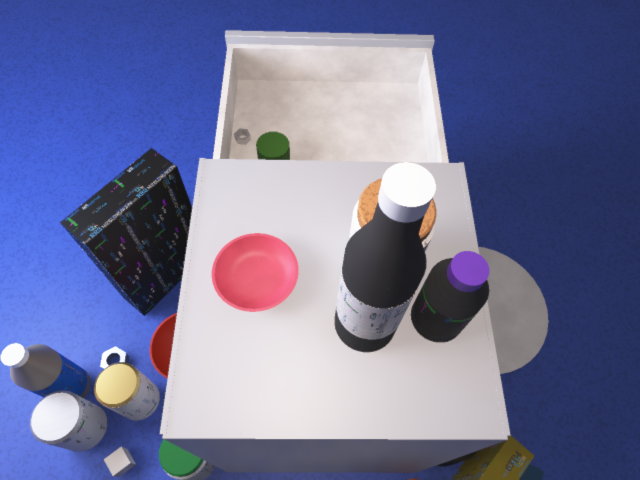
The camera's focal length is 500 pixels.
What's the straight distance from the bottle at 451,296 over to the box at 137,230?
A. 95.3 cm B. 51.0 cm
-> B
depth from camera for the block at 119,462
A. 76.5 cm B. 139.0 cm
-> A
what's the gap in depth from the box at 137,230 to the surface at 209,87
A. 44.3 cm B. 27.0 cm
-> A
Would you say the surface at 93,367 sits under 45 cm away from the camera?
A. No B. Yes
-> A
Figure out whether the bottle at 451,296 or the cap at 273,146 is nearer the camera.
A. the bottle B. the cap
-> A
